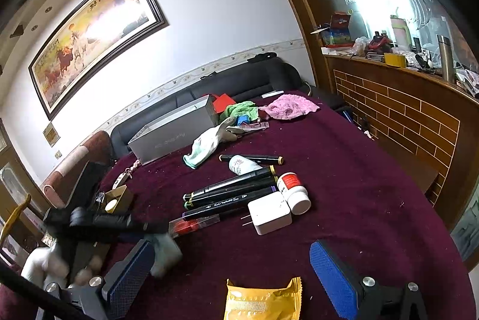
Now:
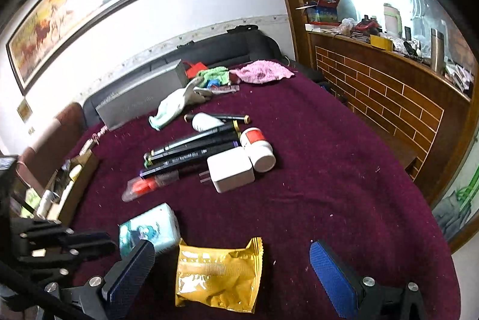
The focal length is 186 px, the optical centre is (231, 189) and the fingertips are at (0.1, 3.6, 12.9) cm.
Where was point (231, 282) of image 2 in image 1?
[274, 316]
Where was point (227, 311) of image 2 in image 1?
out of view
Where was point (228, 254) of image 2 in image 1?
[272, 293]
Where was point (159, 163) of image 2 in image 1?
[201, 206]
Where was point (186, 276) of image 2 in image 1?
[234, 312]
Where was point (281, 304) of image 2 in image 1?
out of view
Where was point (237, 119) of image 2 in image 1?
[272, 161]
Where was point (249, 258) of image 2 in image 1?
[290, 295]
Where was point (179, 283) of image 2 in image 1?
[227, 318]
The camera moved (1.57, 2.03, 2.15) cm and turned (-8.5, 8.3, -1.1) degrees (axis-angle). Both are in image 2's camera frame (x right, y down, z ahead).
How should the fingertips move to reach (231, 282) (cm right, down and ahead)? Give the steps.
Same point in image 1: (274, 316)
Lens distortion: too large to triangulate
Estimated depth ≈ 13.4 cm
Right of the camera ≈ 0.0 cm
Down from the camera ≈ 7.3 cm
Offset = (right, down, depth) - fingertips = (0.0, 7.3, 13.4) - (0.1, 3.6, 12.9) = (-0.1, 3.7, 0.5) cm
Between the fingers? no
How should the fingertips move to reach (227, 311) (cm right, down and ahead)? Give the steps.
Same point in image 1: out of view, so can't triangulate
Estimated depth ≈ 13.6 cm
Right of the camera ≈ -0.3 cm
Down from the camera ≈ 10.6 cm
Offset = (right, down, depth) - fingertips = (-0.3, 10.6, 13.6) - (0.1, 3.6, 12.9) = (-0.4, 7.0, 0.7) cm
Between the fingers? no
